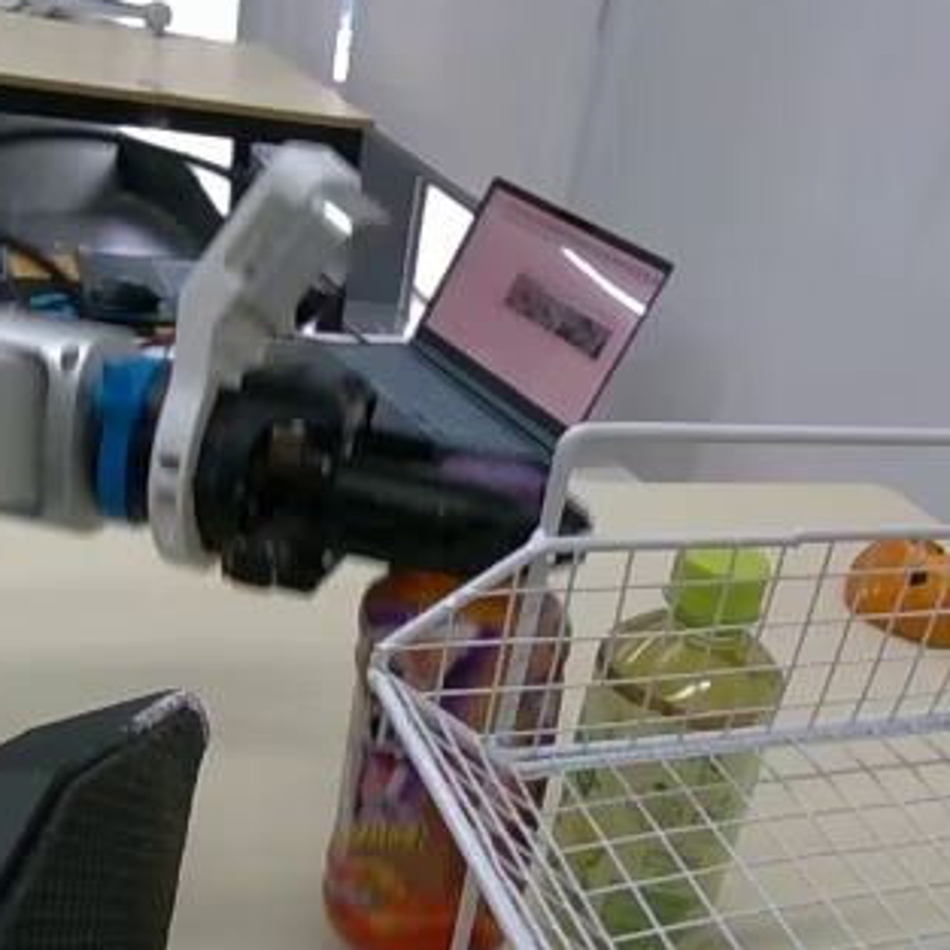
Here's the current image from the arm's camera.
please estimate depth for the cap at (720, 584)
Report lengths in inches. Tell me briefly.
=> 13.2 in or so.
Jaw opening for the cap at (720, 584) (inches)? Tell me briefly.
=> Probably around 1.1 in.
